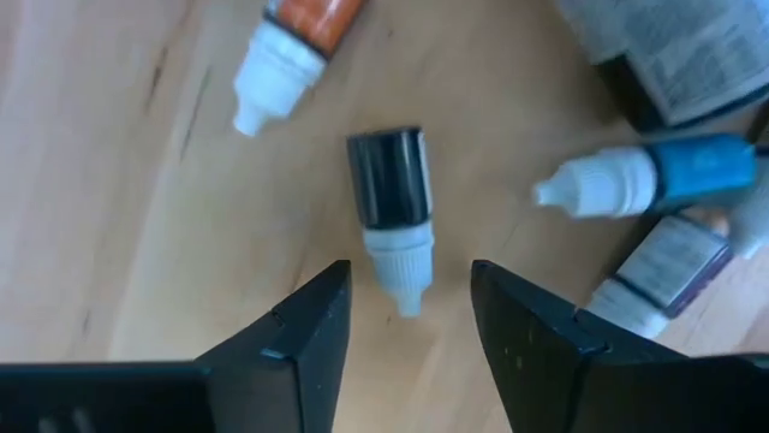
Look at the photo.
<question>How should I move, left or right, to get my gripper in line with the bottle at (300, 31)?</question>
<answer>Left for the bottle at (300, 31).</answer>
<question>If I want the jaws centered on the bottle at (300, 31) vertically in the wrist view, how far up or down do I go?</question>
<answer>6.3 cm up.</answer>
